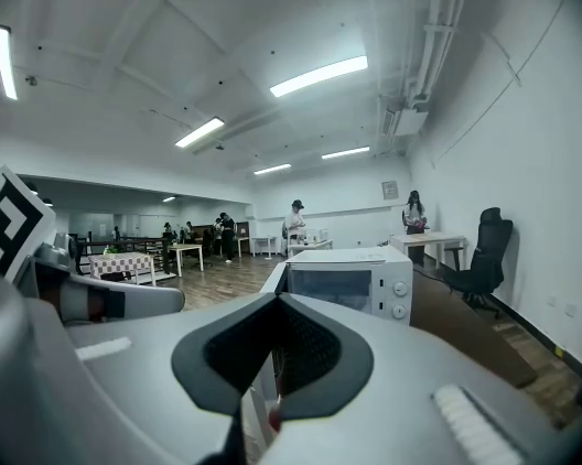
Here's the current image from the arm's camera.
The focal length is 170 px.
more distant of the microwave at (356, 282) / pixel (193, 117)	pixel (193, 117)
pixel (355, 213) depth (from camera)	17ft
pixel (286, 130) z distance from camera	12ft
point-to-point distance the microwave at (356, 282)–pixel (286, 130)	13ft
distance from camera to pixel (268, 153)	16ft
